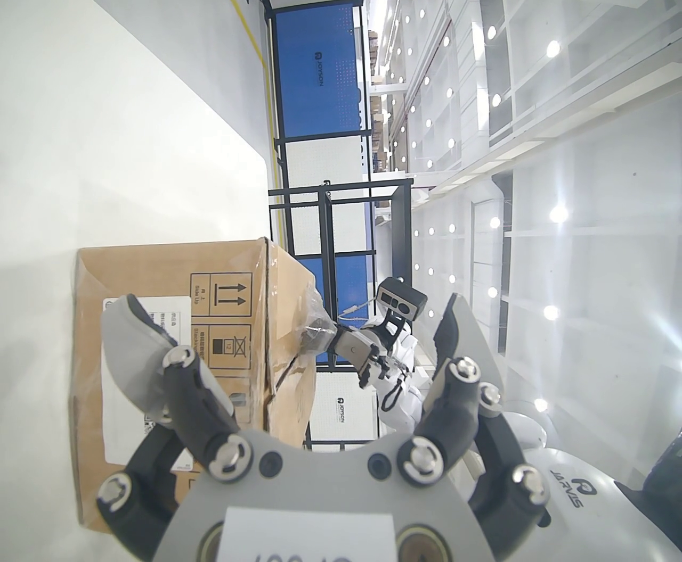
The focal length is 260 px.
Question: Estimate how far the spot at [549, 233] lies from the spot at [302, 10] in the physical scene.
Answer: about 4.85 metres

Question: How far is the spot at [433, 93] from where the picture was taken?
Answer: about 5.40 metres

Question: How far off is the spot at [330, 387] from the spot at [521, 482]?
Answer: about 3.62 metres

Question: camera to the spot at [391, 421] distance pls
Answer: about 0.45 metres

